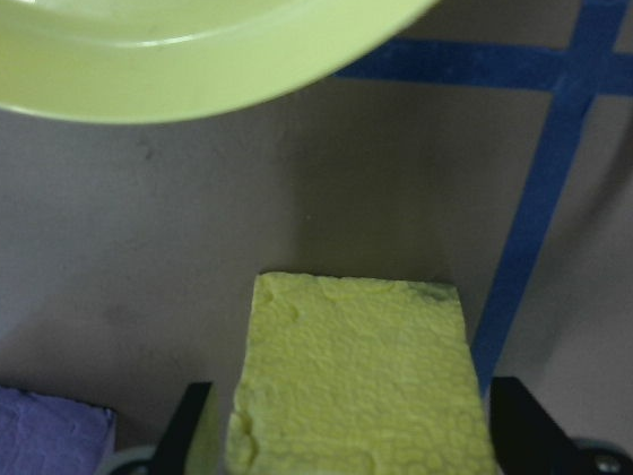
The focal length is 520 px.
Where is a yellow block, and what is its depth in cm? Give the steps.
Position in the image: (357, 376)
Endpoints: (242, 373), (475, 373)
Apparent size = 475 - 242 = 233 px
True size ≈ 5.7 cm
Distance = focal length · true size / apparent size = 520 · 5.7 / 233 = 12.7 cm
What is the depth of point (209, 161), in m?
0.14
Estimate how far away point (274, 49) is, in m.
0.11
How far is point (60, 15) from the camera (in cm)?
11.4
